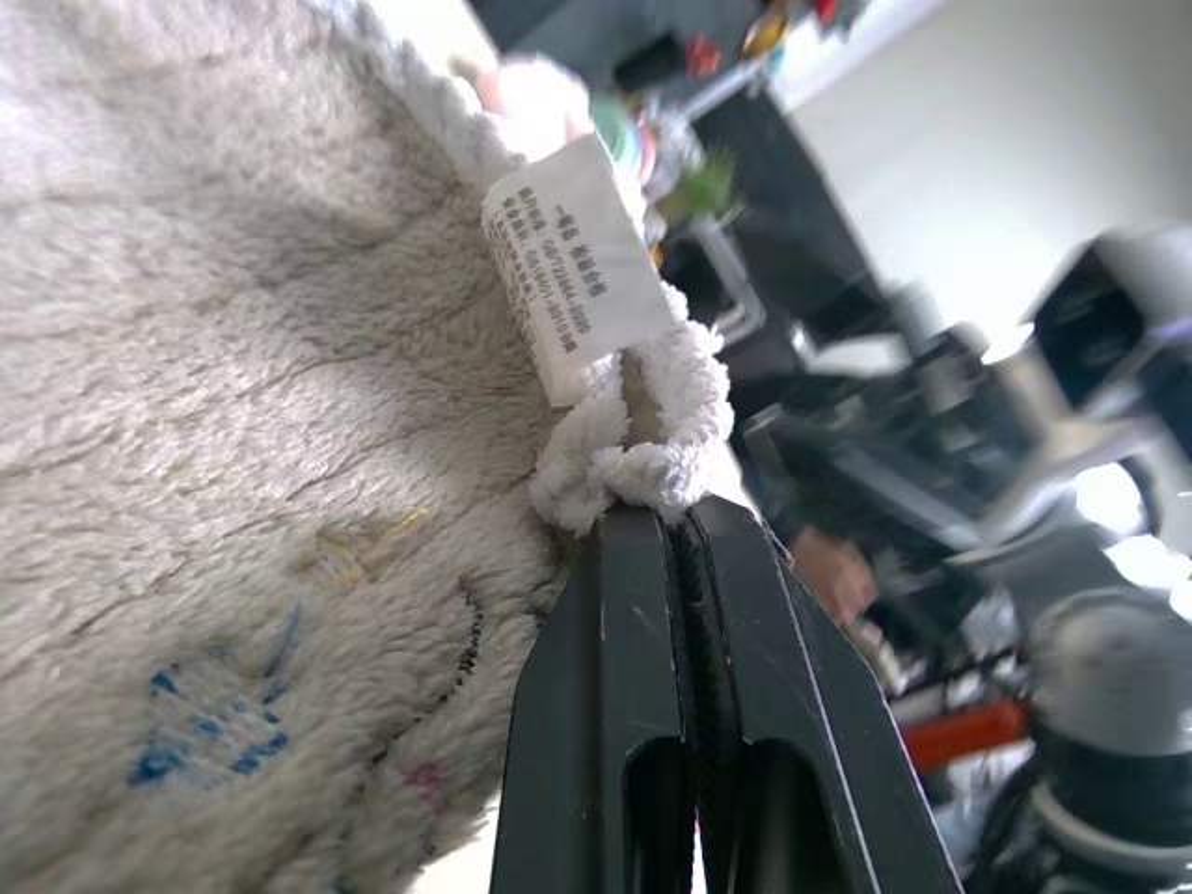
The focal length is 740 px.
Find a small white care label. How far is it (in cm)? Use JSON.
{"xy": [574, 267], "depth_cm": 10.2}
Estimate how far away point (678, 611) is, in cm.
7.4
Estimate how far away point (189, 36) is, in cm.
11.6
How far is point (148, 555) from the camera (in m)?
0.083
